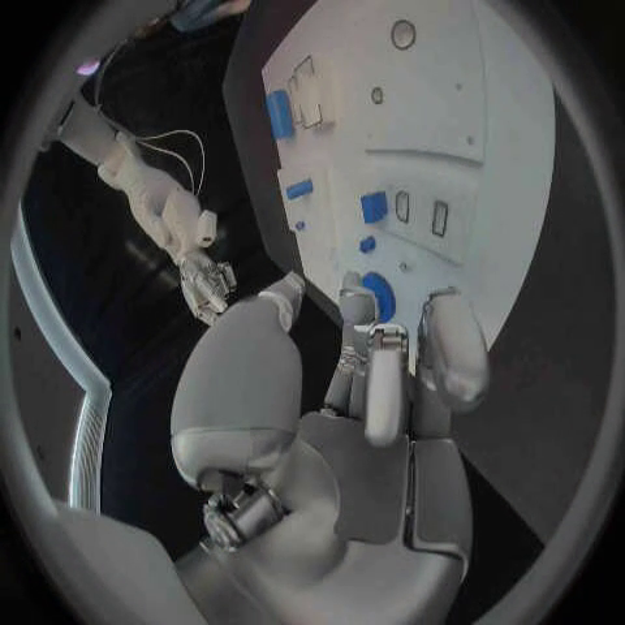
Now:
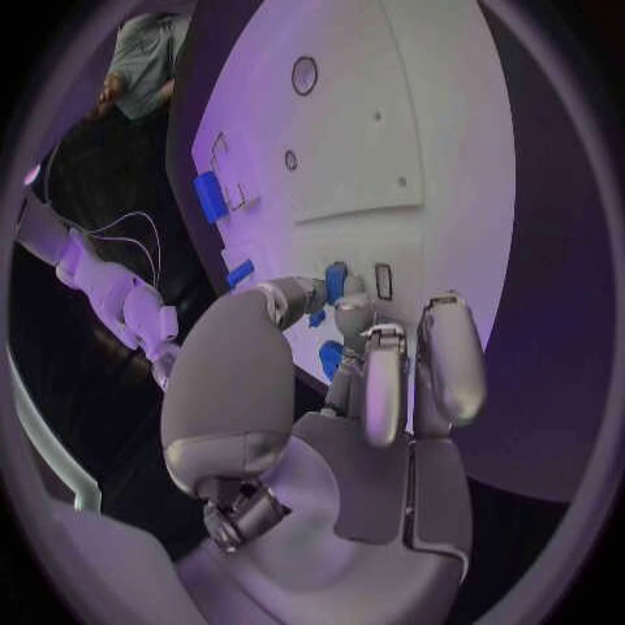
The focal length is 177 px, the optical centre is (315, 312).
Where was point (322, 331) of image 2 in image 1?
[369, 259]
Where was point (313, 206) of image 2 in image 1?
[389, 138]
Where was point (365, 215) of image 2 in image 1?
[434, 158]
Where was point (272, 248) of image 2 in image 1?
[337, 170]
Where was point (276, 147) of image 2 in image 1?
[365, 82]
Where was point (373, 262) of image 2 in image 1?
[434, 198]
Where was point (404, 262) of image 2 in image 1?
[460, 205]
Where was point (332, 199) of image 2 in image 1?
[409, 137]
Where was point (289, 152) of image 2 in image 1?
[377, 89]
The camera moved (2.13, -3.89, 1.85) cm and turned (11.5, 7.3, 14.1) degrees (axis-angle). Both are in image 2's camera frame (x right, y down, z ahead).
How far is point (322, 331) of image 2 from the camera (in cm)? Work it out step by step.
Same point in image 1: (369, 259)
Lens distortion: too large to triangulate
Estimated depth ≈ 22.5 cm
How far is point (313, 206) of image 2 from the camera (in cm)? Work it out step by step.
Same point in image 1: (389, 138)
Lens distortion: too large to triangulate
Estimated depth ≈ 12.6 cm
